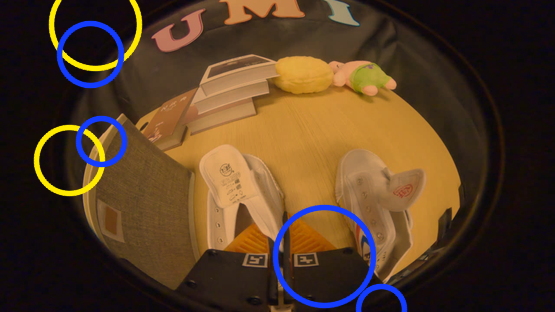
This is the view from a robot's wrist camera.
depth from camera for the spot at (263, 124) 28 cm
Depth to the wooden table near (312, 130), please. 26 cm
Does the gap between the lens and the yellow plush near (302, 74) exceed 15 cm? Yes
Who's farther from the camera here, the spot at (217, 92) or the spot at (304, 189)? The spot at (217, 92)
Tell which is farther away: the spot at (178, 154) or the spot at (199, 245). The spot at (178, 154)
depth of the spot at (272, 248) 8 cm
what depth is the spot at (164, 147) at 26 cm
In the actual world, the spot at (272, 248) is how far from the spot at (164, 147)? 35 cm
